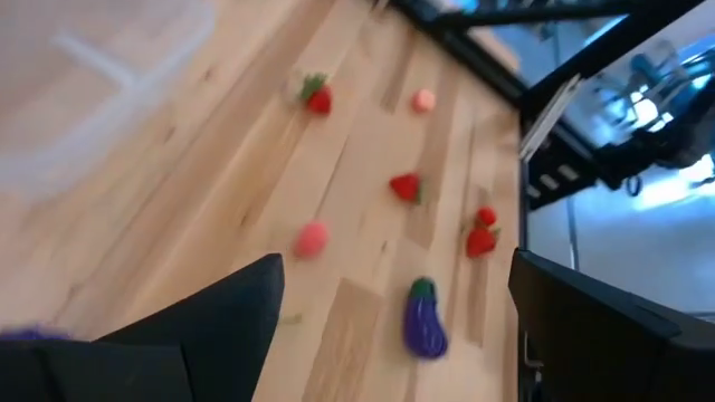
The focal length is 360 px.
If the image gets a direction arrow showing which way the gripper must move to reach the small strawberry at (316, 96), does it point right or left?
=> left
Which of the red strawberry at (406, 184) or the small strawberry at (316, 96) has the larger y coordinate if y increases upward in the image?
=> the small strawberry
